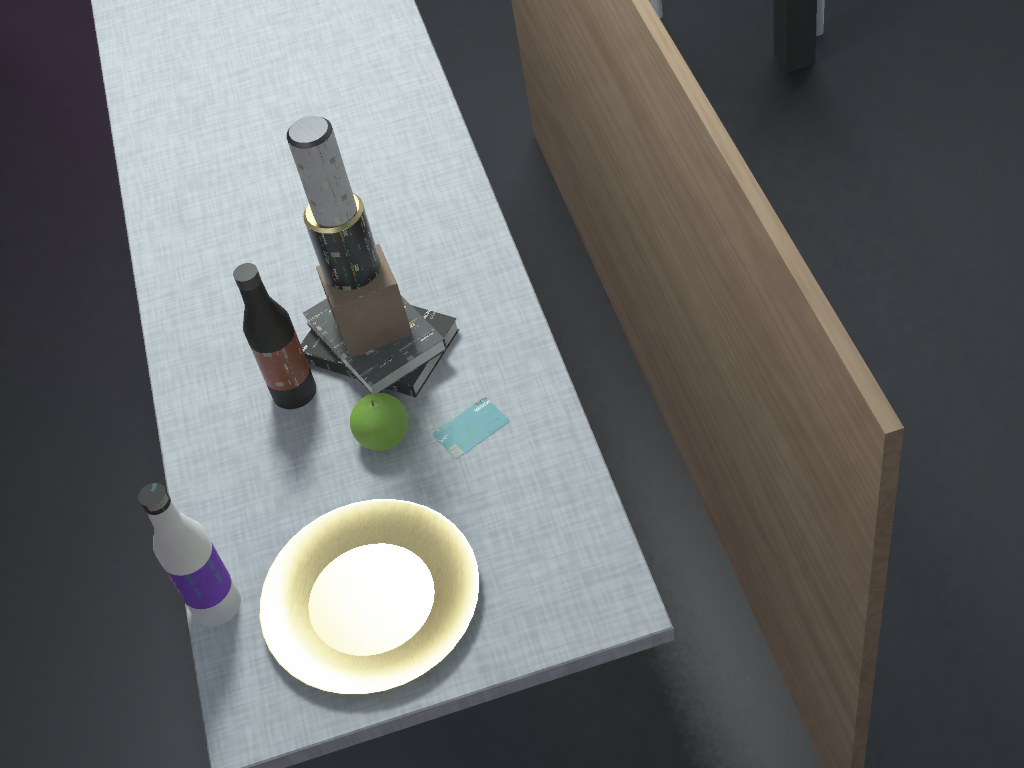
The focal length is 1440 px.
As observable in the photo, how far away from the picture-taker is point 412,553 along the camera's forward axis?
1.711 meters

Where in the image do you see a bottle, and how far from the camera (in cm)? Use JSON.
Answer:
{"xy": [274, 342], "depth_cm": 178.2}

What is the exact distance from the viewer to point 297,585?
1.699 meters

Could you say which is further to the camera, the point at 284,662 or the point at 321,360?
the point at 321,360

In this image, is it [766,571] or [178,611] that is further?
[178,611]

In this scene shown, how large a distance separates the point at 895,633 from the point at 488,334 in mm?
903

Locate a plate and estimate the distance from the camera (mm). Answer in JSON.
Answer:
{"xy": [369, 596], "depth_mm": 1682}

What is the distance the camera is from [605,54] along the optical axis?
7.139ft

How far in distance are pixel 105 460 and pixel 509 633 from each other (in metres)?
1.406

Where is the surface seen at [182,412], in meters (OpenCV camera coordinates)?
(-0.436, 0.038, 1.906)

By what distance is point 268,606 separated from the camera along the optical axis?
5.507ft

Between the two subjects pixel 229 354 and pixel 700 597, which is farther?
pixel 700 597

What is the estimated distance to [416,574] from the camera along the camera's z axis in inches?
66.62

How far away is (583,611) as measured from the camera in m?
1.635

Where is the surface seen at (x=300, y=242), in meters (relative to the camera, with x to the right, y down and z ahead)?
(-0.305, -0.204, 2.078)

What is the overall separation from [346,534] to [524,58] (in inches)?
60.77

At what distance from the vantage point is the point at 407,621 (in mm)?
1654

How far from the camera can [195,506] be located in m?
1.805

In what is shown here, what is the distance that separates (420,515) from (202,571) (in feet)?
0.885
